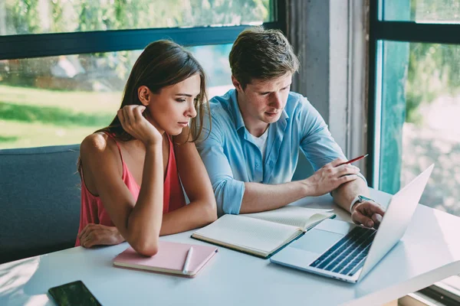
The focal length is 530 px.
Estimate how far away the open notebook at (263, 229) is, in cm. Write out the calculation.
Edges: (191, 234), (335, 215)
Physical size parallel to the image plane ~ 39.8 cm
Size in the image = sqrt((335 - 191)**2 + (234 - 215)**2) = 145 px
Distance from the camera = focal length * physical size / size in the image = 530 * 39.8 / 145 = 145.5 cm
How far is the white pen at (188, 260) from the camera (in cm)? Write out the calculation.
Edges: (191, 246), (184, 274)
Physical size parallel to the image plane ~ 6.9 cm
Size in the image = sqrt((191 - 184)**2 + (274 - 246)**2) = 29 px
Distance from the camera = focal length * physical size / size in the image = 530 * 6.9 / 29 = 126.1 cm
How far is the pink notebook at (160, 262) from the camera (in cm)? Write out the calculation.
Edges: (119, 253), (207, 261)
Physical size parallel to the image plane ~ 21.1 cm
Size in the image = sqrt((207 - 119)**2 + (261 - 253)**2) = 88 px
Distance from the camera = focal length * physical size / size in the image = 530 * 21.1 / 88 = 127.1 cm
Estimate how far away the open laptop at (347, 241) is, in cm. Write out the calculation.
Edges: (269, 259), (430, 174)
Physical size parallel to the image plane ~ 43.5 cm
Size in the image = sqrt((430 - 269)**2 + (259 - 174)**2) = 182 px
Distance from the camera = focal length * physical size / size in the image = 530 * 43.5 / 182 = 126.7 cm
